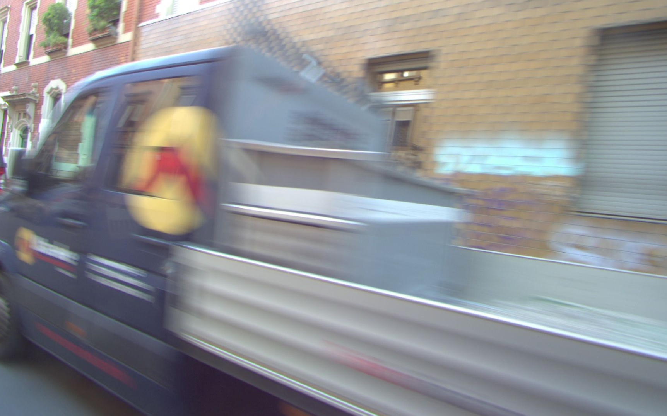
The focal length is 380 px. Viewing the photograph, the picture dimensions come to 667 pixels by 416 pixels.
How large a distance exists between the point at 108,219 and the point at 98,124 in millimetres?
602

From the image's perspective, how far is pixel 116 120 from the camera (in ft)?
7.38

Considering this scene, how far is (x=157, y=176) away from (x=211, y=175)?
0.33 m

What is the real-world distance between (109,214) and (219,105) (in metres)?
0.88

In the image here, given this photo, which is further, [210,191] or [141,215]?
[141,215]

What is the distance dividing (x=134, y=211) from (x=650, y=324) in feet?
10.6

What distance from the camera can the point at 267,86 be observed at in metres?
1.95

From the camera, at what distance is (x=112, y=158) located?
2.34 m

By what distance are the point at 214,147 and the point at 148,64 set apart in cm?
71

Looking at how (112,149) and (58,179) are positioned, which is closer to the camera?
(112,149)

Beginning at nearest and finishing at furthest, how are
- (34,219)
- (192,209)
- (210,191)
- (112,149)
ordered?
(210,191) → (192,209) → (112,149) → (34,219)

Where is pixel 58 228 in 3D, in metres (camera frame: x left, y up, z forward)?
(1.78, -0.13, 2.44)

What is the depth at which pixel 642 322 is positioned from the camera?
250 centimetres

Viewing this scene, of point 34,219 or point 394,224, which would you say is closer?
point 394,224

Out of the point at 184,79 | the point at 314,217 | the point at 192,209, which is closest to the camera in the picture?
the point at 314,217

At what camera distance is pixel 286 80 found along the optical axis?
2064mm

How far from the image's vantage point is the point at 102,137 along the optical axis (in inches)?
89.9

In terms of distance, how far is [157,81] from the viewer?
2.13m

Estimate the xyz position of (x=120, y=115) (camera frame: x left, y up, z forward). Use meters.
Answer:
(1.27, 0.53, 2.26)

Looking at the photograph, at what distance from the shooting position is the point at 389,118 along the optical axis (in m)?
3.25

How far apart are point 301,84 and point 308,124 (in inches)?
9.2

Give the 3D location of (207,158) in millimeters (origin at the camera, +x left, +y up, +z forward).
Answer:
(634, 242, 1920)

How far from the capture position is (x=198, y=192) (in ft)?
6.31
